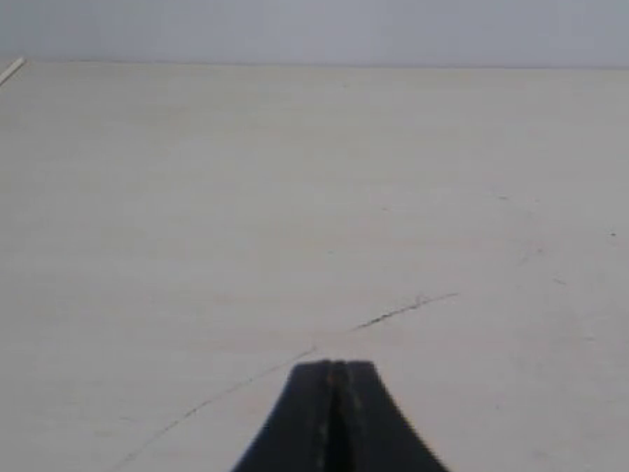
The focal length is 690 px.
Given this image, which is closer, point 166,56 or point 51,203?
point 51,203

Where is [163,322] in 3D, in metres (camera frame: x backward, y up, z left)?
(-0.385, -0.048, 0.084)

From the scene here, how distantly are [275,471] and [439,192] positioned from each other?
41.9 centimetres

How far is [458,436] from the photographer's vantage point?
0.32m

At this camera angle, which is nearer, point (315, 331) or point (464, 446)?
point (464, 446)

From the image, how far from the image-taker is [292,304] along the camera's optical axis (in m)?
0.39

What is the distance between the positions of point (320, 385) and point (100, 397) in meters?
0.27

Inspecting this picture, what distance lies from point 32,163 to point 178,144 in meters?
0.11

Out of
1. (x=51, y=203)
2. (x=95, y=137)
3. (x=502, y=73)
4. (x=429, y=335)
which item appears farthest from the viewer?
(x=502, y=73)

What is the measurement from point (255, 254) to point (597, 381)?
0.683 ft

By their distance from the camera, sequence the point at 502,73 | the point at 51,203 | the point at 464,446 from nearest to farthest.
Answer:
the point at 464,446, the point at 51,203, the point at 502,73

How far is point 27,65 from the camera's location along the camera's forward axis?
2.298 ft

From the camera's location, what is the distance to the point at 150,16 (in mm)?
666

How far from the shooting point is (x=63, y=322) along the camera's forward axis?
1.271 feet

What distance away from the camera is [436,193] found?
485mm

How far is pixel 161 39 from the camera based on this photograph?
0.68m

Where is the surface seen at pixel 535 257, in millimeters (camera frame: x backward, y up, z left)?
(-422, -13, -136)

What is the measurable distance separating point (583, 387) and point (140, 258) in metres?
0.27

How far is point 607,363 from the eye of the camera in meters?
0.35

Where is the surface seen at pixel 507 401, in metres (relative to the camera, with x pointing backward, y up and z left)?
(-0.332, -0.079, -0.093)

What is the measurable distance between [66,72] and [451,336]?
496 mm

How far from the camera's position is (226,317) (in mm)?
387
